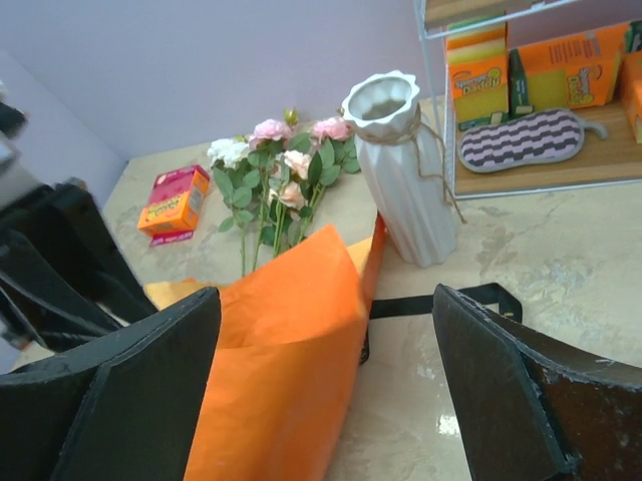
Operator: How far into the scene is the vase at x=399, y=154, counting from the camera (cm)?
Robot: Estimated at 35.5 centimeters.
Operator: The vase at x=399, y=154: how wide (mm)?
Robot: Approximately 75 millimeters.
